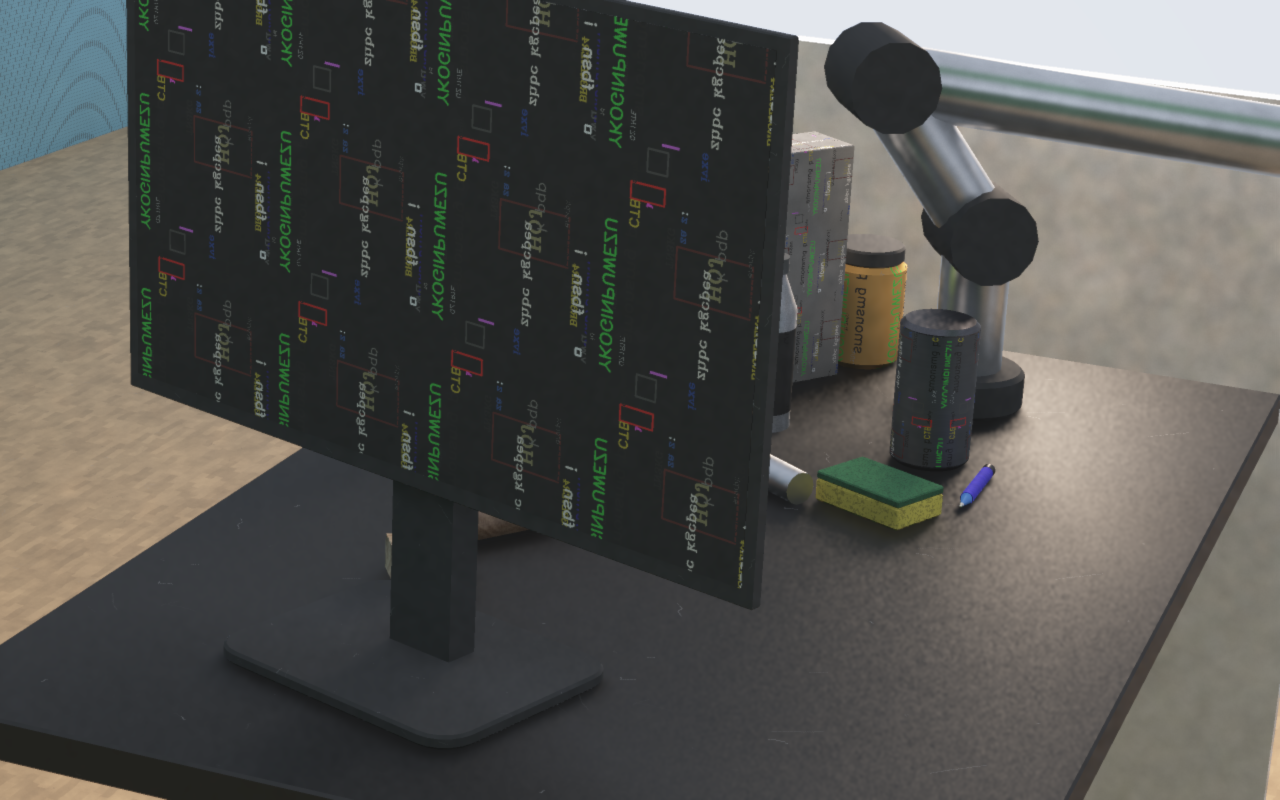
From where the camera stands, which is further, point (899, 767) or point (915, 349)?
point (915, 349)

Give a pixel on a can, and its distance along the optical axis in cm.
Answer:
(935, 389), 224.8 cm

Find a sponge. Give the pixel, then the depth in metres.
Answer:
(879, 493), 2.150 metres

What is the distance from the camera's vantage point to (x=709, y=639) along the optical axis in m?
1.932

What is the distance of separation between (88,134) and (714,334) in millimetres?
5511

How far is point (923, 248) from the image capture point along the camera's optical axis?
284.8 cm

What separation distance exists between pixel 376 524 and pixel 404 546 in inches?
10.05

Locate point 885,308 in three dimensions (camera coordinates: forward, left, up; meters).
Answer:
(2.499, -0.222, 0.083)

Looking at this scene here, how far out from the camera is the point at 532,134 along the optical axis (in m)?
1.682

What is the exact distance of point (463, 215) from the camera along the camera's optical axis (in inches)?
68.29

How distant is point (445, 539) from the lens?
182.6 cm

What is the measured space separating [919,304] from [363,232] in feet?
3.838

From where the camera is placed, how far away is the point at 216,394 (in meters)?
1.927

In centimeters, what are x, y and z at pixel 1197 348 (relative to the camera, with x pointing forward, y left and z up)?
(277.4, -55.9, 5.2)

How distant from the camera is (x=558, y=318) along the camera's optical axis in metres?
1.702

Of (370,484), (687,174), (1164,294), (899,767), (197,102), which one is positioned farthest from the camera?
(1164,294)

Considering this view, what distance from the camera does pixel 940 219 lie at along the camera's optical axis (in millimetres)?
2365

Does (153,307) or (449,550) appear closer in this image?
(449,550)

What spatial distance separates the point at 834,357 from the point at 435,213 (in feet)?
2.644
